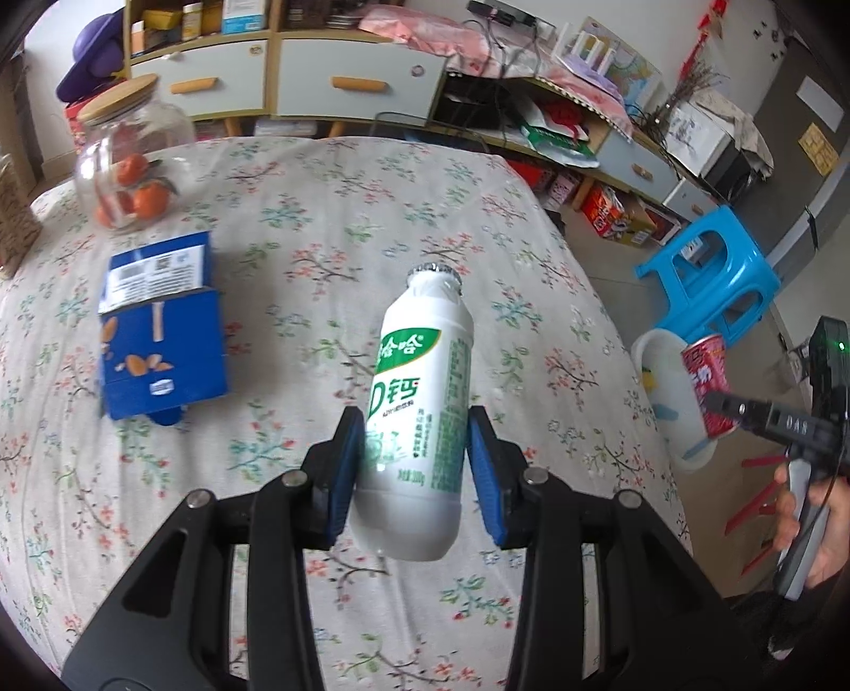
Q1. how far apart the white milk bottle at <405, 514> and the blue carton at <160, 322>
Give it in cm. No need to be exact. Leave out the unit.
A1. 18

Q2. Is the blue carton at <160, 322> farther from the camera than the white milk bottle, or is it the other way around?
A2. blue carton

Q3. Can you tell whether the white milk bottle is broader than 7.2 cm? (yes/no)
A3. no

